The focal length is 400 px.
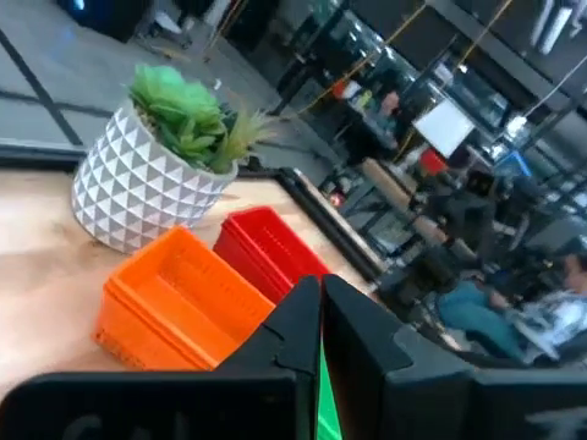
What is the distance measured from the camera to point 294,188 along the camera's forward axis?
2.881 feet

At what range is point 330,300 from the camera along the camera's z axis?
0.289 ft

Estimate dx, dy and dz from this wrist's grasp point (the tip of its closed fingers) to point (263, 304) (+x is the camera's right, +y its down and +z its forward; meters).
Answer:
(-0.036, 0.062, 0.273)

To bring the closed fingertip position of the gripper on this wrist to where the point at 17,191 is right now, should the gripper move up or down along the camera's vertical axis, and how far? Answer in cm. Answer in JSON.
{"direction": "up", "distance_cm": 4.7}

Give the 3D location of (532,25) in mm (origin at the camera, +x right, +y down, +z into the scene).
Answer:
(2233, -1825, 3753)

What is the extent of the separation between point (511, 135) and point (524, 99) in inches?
13.72

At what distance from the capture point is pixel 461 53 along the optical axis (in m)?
4.02

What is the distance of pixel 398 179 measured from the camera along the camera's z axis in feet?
7.24

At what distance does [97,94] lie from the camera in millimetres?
2430

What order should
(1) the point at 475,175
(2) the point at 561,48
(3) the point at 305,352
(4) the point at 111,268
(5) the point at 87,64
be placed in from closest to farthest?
(3) the point at 305,352 < (4) the point at 111,268 < (1) the point at 475,175 < (5) the point at 87,64 < (2) the point at 561,48

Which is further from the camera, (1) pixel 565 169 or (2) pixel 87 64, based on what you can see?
(1) pixel 565 169

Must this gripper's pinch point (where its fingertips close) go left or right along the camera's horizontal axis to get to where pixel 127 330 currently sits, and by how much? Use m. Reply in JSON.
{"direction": "left", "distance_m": 0.130}

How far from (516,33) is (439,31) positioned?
698 millimetres

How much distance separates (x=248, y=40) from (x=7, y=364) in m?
4.91

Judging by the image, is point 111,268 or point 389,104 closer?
point 111,268

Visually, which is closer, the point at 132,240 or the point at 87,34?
the point at 132,240

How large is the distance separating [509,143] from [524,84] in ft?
1.87

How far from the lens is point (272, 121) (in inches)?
183.63

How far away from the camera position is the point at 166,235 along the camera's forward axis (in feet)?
1.14

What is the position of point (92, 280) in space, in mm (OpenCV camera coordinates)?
(-180, 54, 346)

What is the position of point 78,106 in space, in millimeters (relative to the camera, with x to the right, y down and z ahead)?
(-1213, -638, 2195)

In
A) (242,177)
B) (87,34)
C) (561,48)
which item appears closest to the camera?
(242,177)

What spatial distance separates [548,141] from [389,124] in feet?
5.06

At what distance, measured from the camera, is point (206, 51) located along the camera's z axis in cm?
451.7

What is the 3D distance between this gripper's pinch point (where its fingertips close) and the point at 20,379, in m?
0.25

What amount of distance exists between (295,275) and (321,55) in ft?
14.17

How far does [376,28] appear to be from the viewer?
4.23 m
